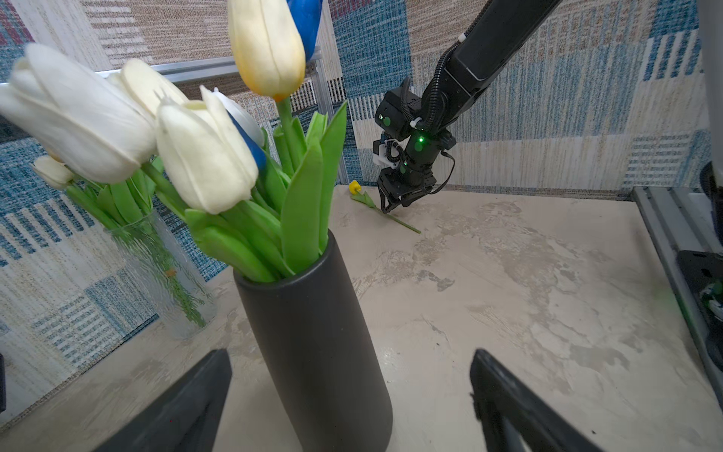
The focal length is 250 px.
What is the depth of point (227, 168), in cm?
10.0
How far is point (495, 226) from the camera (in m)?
0.494
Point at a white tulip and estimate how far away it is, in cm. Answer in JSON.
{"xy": [212, 170], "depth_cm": 9.8}
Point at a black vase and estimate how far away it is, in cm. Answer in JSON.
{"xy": [307, 322], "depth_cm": 15.6}
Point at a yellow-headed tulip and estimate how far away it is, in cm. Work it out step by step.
Pixel: (267, 46)
Edges: (233, 54), (302, 41)
Size in the image = sqrt((302 - 233)**2 + (54 - 41)**2) = 70 px
True size ~ 3.0 cm
Distance from the camera = focal length * true size / size in the image = 250 * 3.0 / 70 = 10.7 cm
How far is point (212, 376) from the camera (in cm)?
8.1
